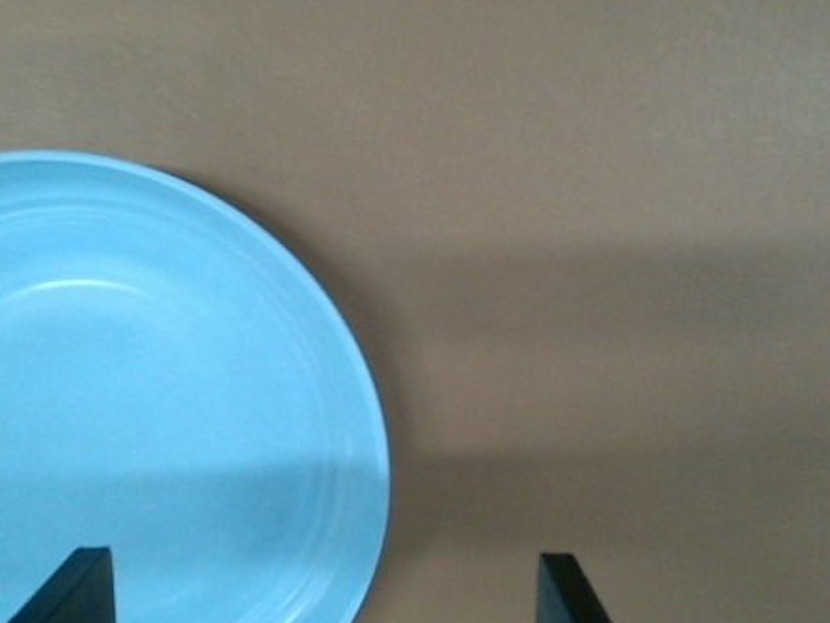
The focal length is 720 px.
Identify whether the end effector should move up or down in the wrist image to point at the blue plate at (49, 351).
up
Give the lateral move that would center the gripper on the blue plate. Report lengths in m.
left 0.10 m
After going 0.04 m forward, am I still short of the blue plate?
yes
